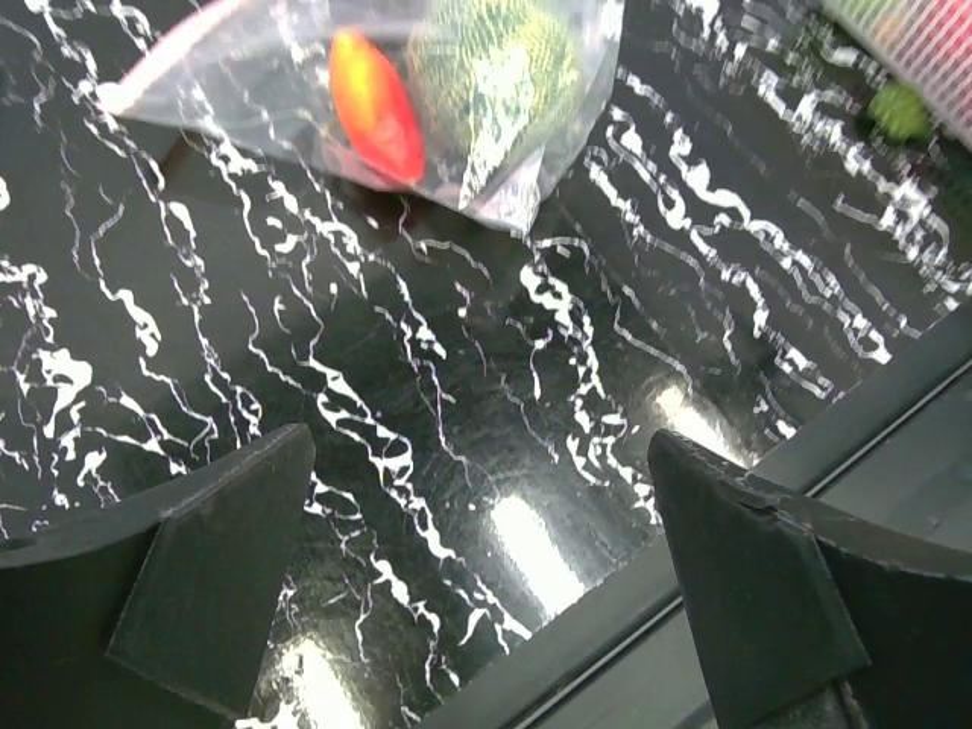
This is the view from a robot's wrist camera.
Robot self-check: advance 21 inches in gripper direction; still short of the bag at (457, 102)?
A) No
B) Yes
A
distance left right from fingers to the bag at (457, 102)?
Left by 19 millimeters
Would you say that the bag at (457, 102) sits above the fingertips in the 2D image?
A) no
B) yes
B
